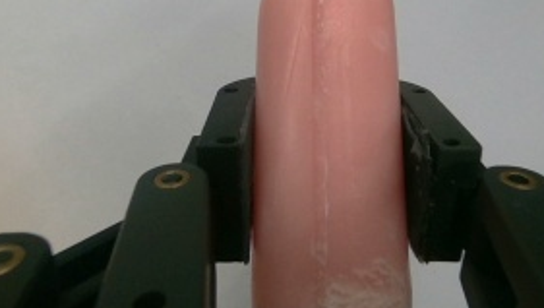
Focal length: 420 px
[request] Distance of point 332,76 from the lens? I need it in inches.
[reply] About 3.4 in from the camera.
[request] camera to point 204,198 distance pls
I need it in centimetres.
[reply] The depth is 7.3 cm.
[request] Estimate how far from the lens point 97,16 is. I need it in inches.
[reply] 8.9 in from the camera.
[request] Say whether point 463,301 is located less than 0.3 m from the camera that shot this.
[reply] yes
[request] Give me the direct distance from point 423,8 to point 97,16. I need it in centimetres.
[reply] approx 18.2 cm
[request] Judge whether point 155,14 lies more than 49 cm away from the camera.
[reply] no
